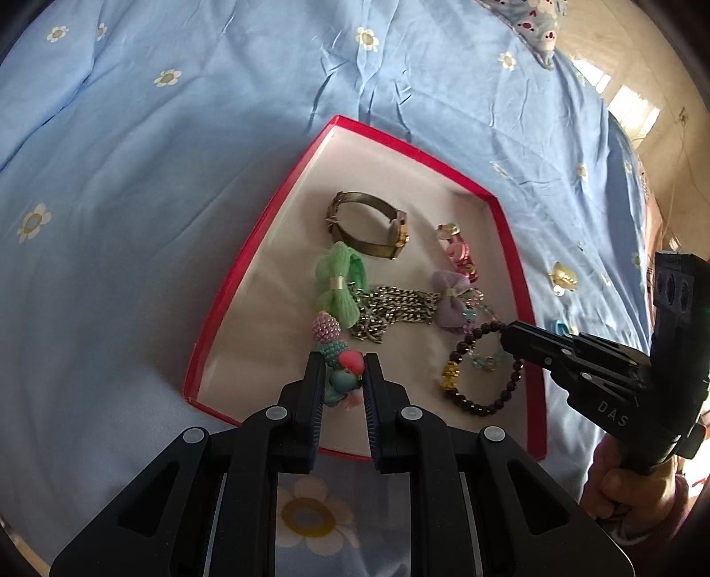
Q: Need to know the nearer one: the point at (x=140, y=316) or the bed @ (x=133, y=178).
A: Should be the point at (x=140, y=316).
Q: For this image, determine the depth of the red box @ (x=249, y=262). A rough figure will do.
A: The depth is 13 cm.
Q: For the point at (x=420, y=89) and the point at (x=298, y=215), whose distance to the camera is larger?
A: The point at (x=420, y=89) is the farther one.
